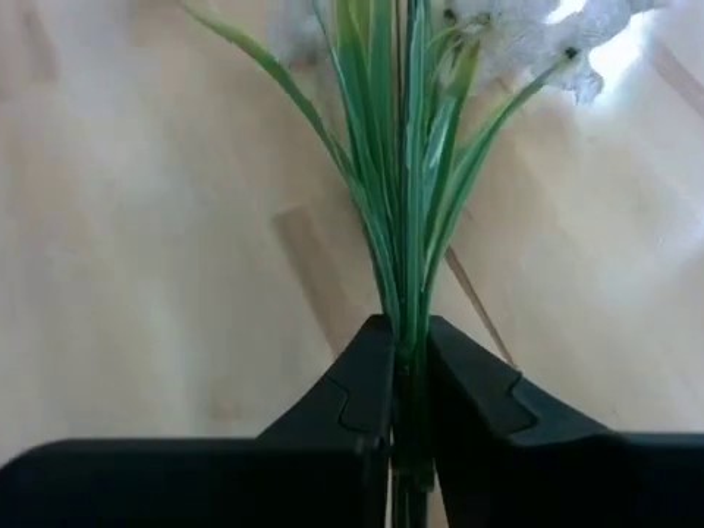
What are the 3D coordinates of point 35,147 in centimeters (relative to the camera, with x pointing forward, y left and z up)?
(15.6, 10.1, 3.7)

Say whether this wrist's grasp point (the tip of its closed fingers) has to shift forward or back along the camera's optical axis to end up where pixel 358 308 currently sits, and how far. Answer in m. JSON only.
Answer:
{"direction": "forward", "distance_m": 0.030}

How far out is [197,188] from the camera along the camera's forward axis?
15.2 cm

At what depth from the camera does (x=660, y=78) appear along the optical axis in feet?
0.594

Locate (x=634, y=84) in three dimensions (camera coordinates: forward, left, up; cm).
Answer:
(17.9, -11.0, 7.0)

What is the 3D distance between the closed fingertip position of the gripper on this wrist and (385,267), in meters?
0.018

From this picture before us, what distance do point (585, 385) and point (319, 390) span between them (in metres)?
0.096

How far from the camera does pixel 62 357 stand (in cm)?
13.0

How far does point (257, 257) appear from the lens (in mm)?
144

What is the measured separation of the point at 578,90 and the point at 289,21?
109 mm

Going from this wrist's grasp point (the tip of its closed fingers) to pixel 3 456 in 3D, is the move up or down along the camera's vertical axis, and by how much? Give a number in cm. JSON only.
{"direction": "down", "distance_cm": 3.0}

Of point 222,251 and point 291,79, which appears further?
point 291,79

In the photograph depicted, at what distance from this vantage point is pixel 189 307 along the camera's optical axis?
137 millimetres

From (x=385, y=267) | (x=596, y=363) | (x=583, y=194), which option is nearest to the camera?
(x=385, y=267)

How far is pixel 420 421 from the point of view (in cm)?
9.8

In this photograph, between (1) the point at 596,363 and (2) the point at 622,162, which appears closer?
(1) the point at 596,363

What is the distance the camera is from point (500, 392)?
0.069 meters

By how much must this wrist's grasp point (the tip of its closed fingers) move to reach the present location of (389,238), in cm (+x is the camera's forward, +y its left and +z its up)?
(0.5, 0.6, 2.3)

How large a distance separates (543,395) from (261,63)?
0.148m

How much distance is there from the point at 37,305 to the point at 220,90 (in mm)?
90

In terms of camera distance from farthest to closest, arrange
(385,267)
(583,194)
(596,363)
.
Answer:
(583,194) → (596,363) → (385,267)

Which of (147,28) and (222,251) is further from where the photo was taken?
(147,28)

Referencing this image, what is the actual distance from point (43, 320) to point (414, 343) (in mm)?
103

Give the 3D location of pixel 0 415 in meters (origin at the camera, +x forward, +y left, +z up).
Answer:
(0.124, 0.089, -0.039)

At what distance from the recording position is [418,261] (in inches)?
4.39

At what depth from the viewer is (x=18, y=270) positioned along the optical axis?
0.139m

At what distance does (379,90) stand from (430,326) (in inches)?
2.32
